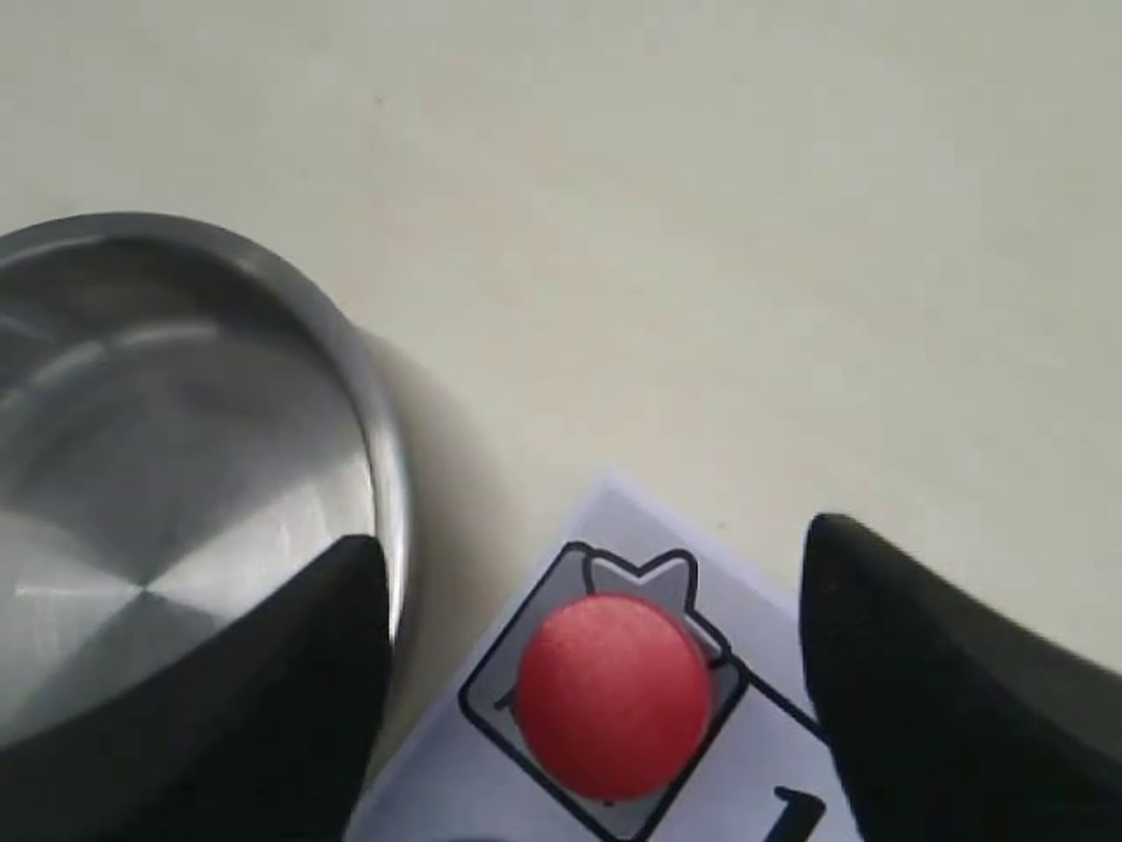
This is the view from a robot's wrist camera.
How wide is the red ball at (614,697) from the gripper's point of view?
33 mm.

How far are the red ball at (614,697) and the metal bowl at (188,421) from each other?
154 mm.

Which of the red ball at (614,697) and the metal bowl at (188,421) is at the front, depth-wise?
The red ball.

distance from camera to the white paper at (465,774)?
203 mm.

